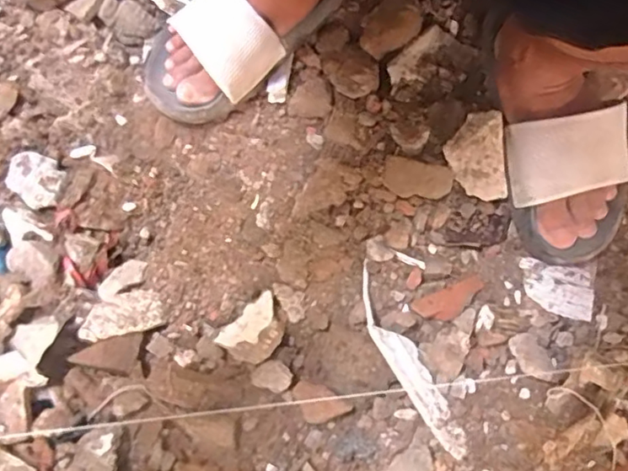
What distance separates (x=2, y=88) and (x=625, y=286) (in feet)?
2.039

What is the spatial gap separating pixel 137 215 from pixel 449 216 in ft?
0.995

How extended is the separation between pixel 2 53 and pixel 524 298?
0.583 metres

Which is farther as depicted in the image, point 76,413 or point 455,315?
point 455,315

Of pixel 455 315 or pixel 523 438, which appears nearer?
pixel 523 438

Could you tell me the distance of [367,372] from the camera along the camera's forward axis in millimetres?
475

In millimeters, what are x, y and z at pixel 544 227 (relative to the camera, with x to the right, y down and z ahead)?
(217, -8, 524)

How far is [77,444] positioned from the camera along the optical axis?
0.457 meters

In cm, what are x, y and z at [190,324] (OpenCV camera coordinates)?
(-11.3, 8.1, 50.9)

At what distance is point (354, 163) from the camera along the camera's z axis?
55.7cm

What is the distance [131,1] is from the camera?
0.609 meters

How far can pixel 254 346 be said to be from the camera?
0.484m

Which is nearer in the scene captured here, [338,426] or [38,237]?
[338,426]

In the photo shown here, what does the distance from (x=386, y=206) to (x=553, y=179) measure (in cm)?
15.2

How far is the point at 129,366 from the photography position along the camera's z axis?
0.484 meters

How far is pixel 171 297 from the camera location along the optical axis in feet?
1.678

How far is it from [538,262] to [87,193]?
0.428 meters

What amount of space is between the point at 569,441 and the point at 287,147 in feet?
1.193

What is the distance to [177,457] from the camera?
1.501 feet

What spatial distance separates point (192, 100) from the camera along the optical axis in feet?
1.777

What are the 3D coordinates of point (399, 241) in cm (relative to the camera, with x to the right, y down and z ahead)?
(8.1, 0.6, 53.1)
